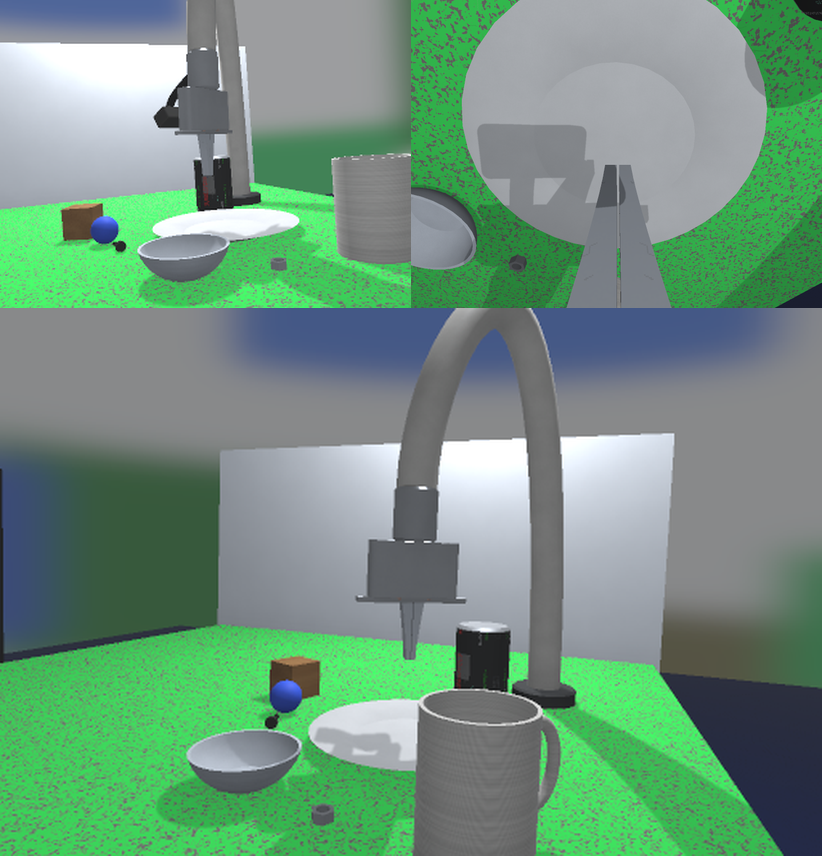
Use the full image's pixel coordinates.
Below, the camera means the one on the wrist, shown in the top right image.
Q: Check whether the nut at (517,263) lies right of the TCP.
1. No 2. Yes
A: 1
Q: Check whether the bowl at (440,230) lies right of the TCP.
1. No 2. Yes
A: 1
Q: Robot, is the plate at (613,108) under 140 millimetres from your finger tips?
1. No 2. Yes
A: 2
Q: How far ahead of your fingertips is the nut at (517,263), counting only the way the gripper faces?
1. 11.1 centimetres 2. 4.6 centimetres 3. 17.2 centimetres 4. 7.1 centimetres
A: 4
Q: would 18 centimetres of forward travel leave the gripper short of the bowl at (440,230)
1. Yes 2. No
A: 2
